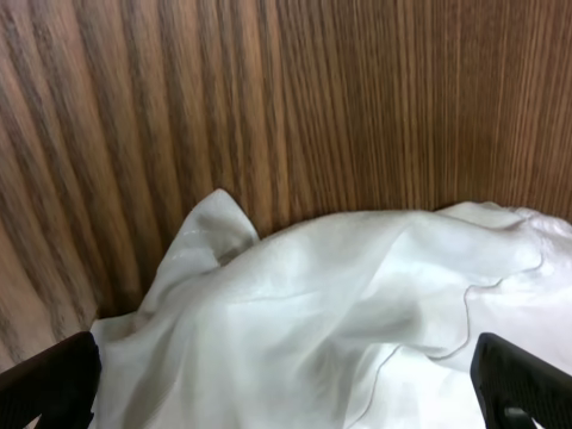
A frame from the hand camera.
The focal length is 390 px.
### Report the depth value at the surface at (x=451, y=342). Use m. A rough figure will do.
0.13 m

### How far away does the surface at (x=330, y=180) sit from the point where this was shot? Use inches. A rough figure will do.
4 in

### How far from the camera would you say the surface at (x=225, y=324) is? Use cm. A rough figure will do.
10 cm

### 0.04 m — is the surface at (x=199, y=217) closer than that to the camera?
No

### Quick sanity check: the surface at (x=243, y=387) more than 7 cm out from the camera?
Yes

